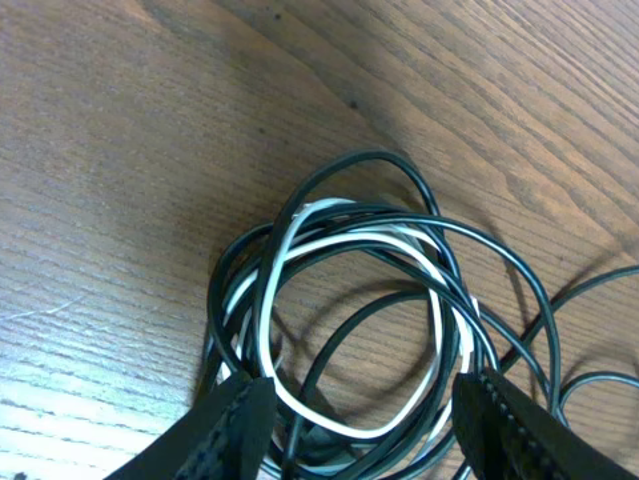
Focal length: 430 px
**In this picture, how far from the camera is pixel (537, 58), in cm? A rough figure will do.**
approximately 22 cm

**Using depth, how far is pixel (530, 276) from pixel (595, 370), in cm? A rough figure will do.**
approximately 8 cm

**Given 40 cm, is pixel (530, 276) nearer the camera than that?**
yes

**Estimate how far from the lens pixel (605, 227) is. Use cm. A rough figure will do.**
approximately 23 cm

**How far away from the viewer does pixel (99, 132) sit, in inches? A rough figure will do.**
approximately 6 in

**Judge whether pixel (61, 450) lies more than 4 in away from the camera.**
yes

